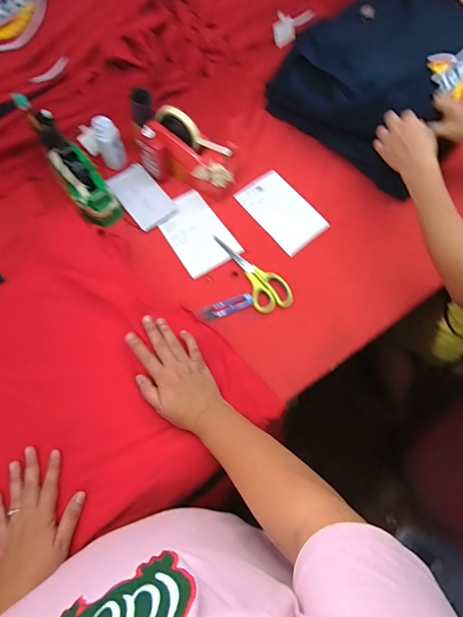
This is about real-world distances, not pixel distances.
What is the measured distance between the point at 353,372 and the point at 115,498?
94.7 cm

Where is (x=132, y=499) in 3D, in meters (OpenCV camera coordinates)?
(-0.139, 0.268, 0.508)

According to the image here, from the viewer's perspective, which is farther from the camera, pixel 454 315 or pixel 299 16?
pixel 299 16

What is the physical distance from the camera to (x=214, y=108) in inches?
31.64

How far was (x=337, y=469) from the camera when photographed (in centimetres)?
128.1

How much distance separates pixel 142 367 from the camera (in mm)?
553

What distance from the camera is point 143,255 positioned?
0.671m

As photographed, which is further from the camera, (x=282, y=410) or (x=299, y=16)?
(x=299, y=16)

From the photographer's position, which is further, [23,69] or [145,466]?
[23,69]

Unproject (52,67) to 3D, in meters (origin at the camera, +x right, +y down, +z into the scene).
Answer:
(-0.336, -0.453, 0.682)

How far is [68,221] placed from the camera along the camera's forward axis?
648 mm

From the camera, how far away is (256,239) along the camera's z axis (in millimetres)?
703

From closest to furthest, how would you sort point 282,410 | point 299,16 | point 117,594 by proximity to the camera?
point 117,594
point 282,410
point 299,16

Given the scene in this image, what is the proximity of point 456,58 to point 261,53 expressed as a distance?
43.5 centimetres

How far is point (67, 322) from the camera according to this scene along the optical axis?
586 mm

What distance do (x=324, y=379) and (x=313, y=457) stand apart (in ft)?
0.917

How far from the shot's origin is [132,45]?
697 mm

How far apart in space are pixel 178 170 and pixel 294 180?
24.2cm

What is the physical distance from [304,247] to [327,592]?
55.7 cm

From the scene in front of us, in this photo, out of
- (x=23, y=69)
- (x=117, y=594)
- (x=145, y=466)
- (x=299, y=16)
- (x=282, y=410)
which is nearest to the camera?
(x=117, y=594)

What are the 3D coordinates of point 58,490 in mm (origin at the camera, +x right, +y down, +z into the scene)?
(-244, 256, 512)

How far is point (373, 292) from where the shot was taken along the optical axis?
64.1 cm

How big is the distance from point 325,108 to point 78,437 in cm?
76.4
